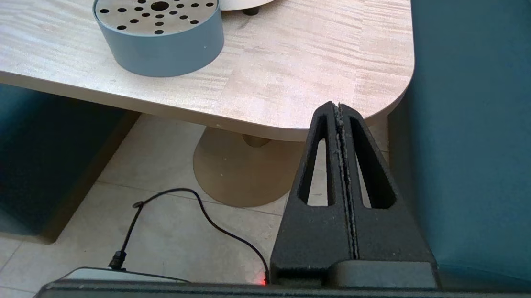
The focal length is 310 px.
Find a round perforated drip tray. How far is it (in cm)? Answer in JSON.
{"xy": [158, 5], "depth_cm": 31.1}
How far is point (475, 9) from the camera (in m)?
1.046
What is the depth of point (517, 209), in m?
0.586
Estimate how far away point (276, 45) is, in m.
0.360
